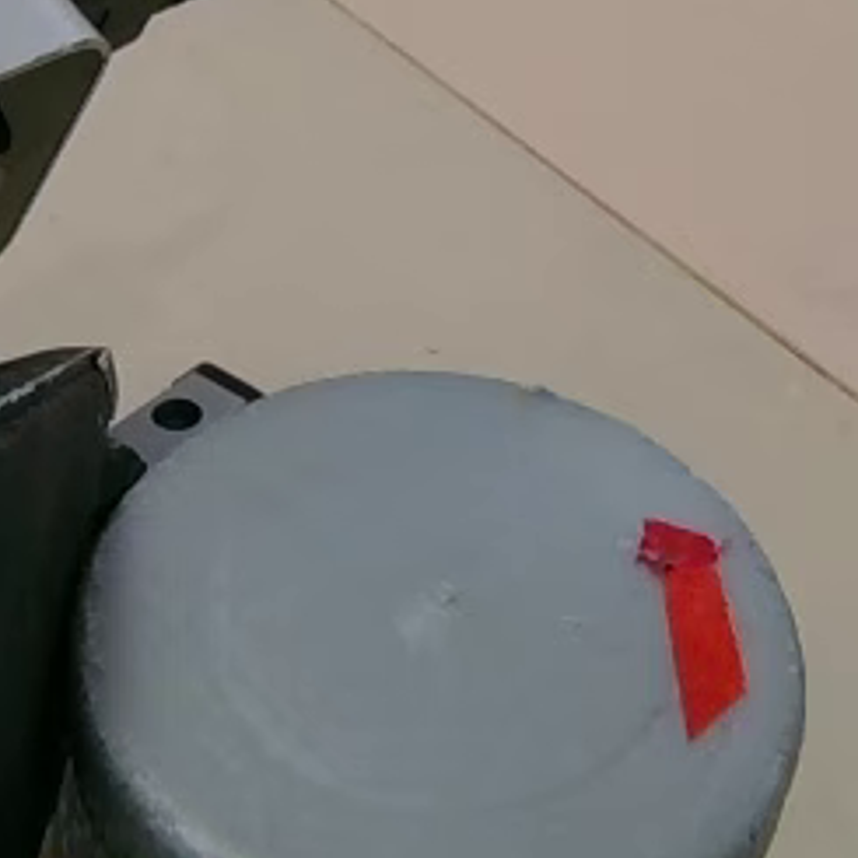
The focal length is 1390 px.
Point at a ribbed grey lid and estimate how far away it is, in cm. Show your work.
Location: (379, 719)
Edges: (77, 622), (794, 755)
Apparent span = √((794 - 77)² + (755 - 622)²) = 729 px
Physical span ≈ 4.1 cm
Distance = focal length · physical span / apparent span = 1390 · 4.1 / 729 = 7.8 cm
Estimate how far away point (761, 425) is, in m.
0.338
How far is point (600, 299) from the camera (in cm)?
37.7
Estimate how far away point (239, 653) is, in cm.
8.0
